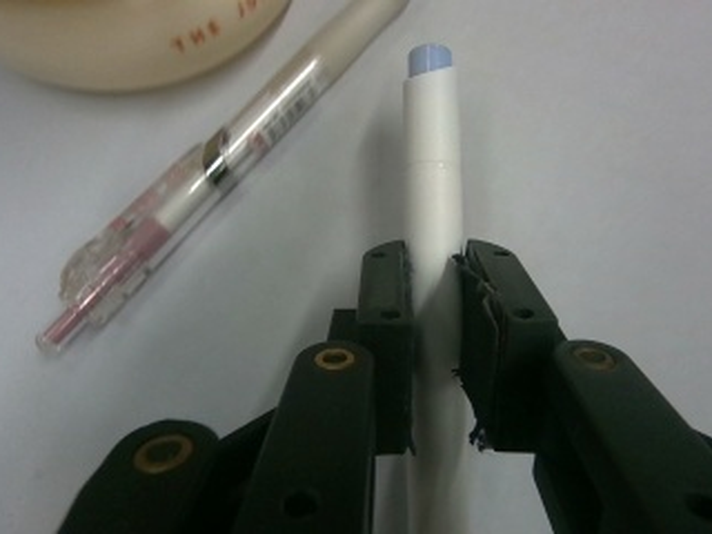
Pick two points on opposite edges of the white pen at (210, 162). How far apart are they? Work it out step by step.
Real span ≈ 1.3 cm
Endpoints: (196, 148), (234, 185)
Apparent span = sqrt((234 - 196)^2 + (185 - 148)^2) = 53 px
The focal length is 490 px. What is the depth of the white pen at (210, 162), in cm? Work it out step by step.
Depth = focal length * real span / apparent span = 490 * 1.3 / 53 = 12.0 cm
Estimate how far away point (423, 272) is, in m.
0.097
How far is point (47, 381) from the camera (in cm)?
11.5
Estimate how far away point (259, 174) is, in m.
0.129
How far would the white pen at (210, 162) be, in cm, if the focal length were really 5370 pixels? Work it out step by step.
Depth = focal length * real span / apparent span = 5370 * 1.3 / 53 = 131.7 cm
